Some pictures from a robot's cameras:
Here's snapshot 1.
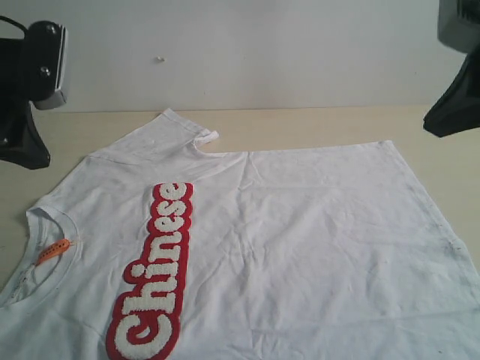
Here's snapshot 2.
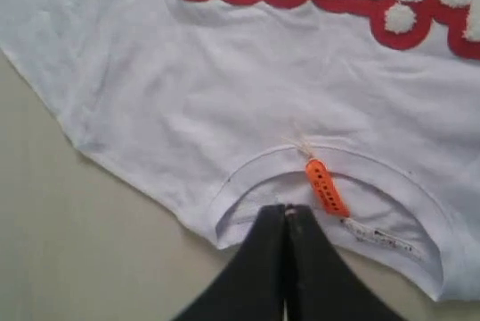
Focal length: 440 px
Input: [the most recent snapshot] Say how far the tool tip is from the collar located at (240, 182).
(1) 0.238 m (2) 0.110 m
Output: (1) 0.238 m
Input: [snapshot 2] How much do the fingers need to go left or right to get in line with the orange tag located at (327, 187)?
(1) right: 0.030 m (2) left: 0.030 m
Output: (1) right: 0.030 m
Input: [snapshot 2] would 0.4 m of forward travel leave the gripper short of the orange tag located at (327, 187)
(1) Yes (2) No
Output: (2) No
